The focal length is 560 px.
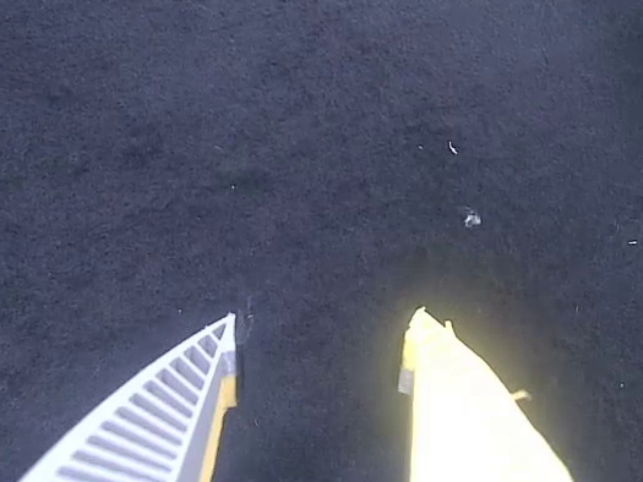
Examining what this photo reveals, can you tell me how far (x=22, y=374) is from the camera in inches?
7.11

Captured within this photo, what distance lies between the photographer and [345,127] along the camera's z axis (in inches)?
10.37

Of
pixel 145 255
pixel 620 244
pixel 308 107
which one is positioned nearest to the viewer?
pixel 145 255

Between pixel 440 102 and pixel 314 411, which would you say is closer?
pixel 314 411

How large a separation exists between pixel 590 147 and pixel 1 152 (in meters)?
0.297

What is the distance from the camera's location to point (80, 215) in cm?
20.5

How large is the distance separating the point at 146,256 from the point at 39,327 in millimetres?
44

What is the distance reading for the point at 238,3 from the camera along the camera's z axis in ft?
0.866

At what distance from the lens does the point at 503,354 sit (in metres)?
0.254

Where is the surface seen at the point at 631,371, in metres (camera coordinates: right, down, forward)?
(0.152, 0.064, 0.280)

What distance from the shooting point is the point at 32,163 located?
0.204m

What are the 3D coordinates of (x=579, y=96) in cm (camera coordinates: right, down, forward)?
(15.1, -8.5, 33.6)

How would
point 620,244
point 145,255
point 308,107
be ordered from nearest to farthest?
point 145,255, point 308,107, point 620,244

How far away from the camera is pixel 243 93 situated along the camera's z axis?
249 millimetres

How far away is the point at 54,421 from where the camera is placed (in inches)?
7.07

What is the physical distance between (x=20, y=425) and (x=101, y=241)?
0.222 feet

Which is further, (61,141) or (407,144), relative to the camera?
(407,144)

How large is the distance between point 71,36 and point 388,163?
148 mm

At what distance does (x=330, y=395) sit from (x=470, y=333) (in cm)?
7.4

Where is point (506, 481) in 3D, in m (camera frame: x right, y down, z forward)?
(0.027, 0.036, 0.083)

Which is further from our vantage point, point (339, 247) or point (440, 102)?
point (440, 102)

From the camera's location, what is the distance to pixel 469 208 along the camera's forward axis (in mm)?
275

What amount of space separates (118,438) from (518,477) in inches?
2.51
